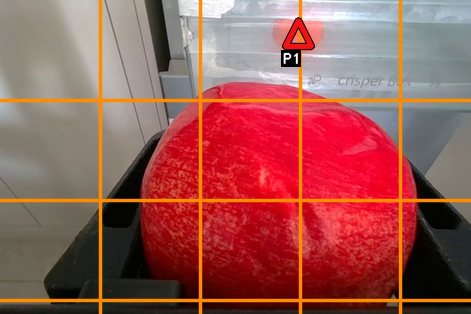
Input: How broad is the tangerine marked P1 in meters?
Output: 0.033 m.
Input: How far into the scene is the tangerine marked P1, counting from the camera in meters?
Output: 0.326 m.
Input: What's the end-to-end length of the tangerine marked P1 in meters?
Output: 0.054 m.
